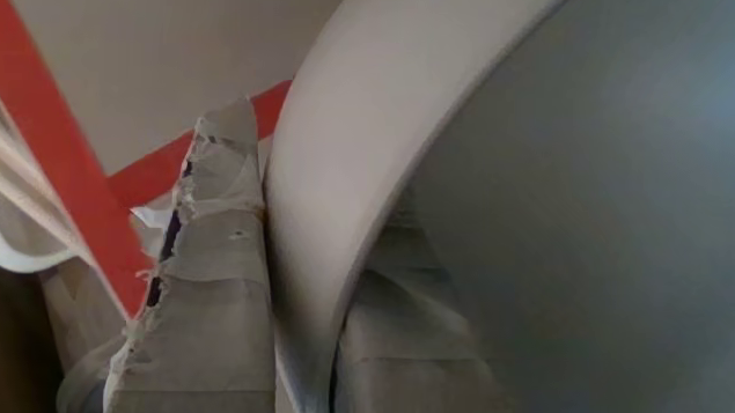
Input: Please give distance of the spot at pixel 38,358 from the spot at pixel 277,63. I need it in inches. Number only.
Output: 19.0
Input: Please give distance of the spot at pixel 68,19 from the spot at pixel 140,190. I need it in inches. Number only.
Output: 1.5
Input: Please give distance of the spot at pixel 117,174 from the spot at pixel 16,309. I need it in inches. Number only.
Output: 18.2
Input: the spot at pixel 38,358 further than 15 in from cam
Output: yes
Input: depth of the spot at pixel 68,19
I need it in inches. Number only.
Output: 4.5
